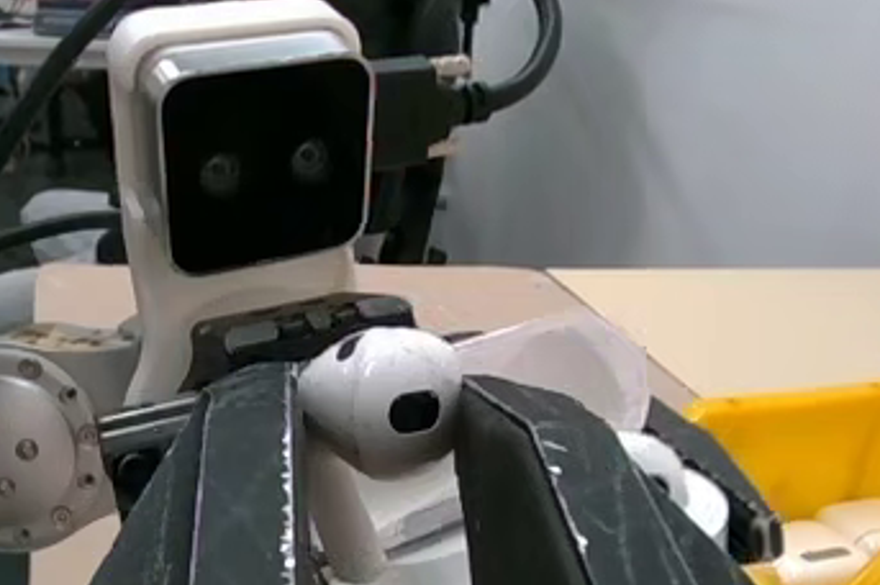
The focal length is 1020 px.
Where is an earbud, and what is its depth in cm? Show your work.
Location: (378, 396)
Opposite edges: (379, 329), (379, 475)
Size in pixels = 475 − 329 = 146 px
Actual size ≈ 1.4 cm
Depth = focal length × actual size / size in pixels = 1020 × 1.4 / 146 = 9.8 cm
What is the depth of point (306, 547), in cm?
6.8
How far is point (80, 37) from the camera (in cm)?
22.6
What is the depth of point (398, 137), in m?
0.214
